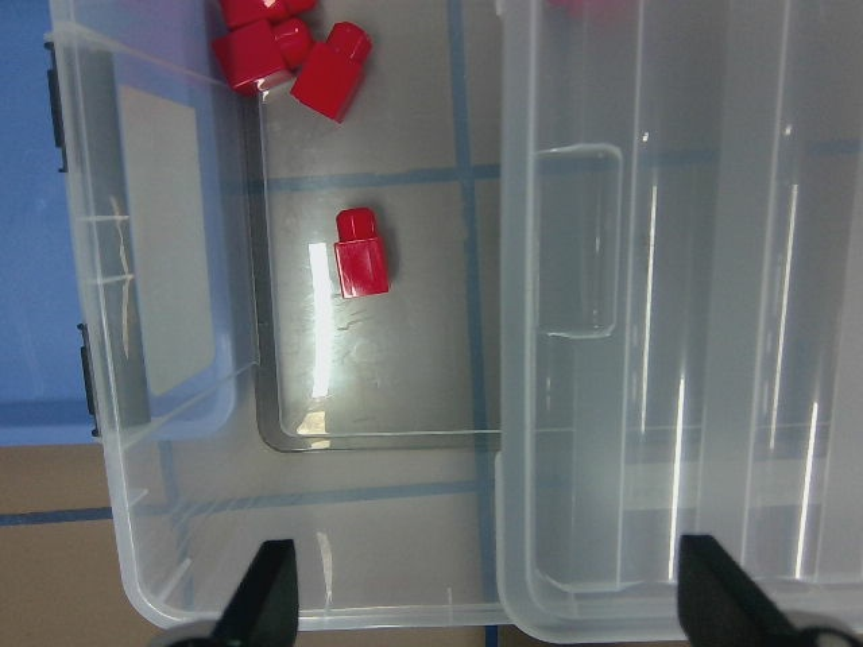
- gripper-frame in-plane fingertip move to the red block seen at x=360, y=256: left 63 millimeters / up 74 millimeters
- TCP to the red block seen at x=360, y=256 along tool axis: 259 millimeters
